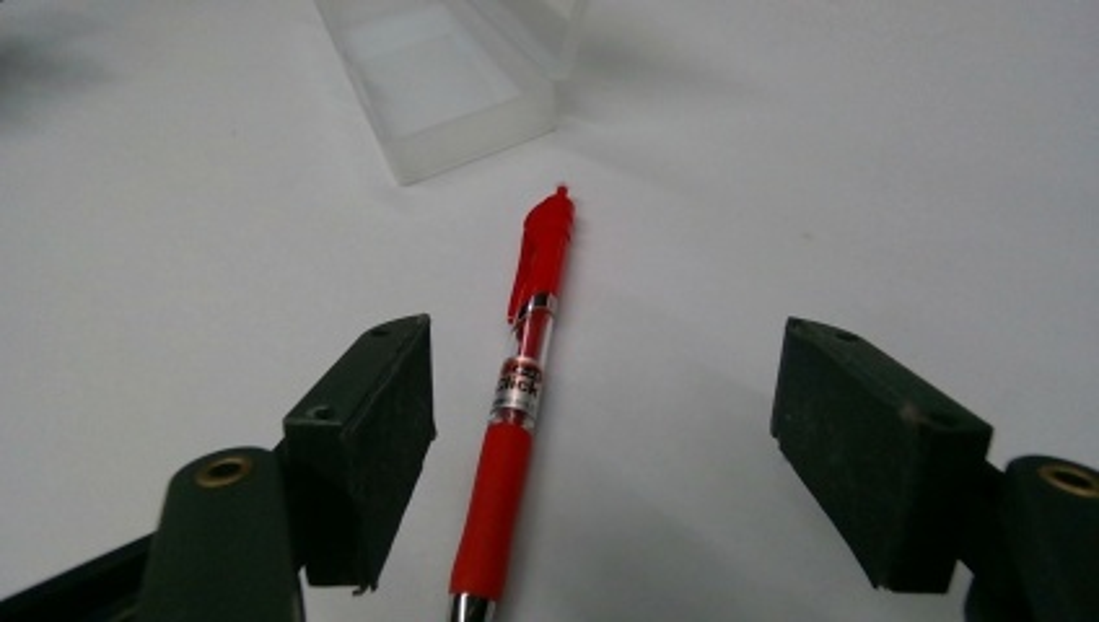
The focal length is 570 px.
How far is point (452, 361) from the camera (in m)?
0.16
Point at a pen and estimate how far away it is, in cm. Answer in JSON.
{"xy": [478, 576], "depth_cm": 11.9}
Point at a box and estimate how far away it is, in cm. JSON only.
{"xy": [454, 63], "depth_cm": 28.2}
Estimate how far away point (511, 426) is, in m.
0.14
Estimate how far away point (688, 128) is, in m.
0.22
